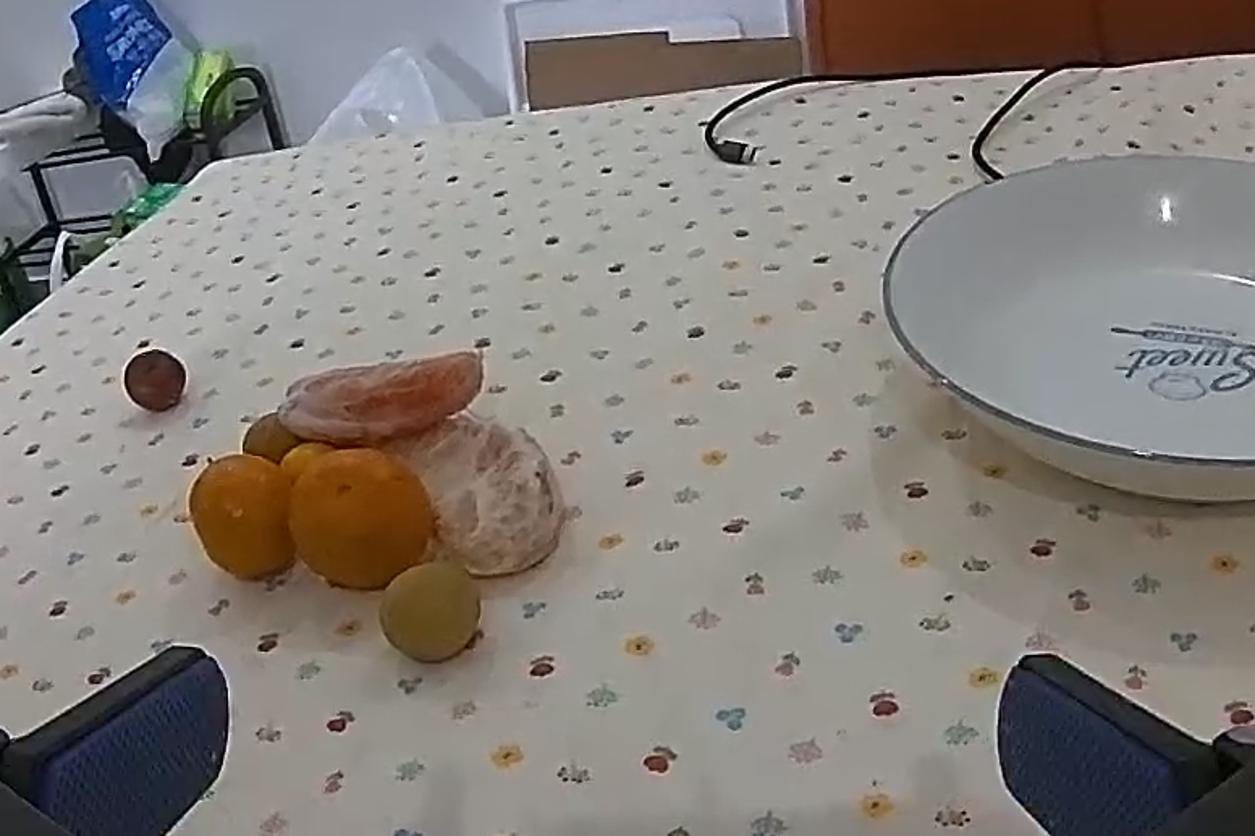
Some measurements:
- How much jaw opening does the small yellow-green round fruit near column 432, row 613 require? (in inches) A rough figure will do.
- about 1 in
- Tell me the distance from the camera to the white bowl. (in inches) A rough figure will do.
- about 15 in
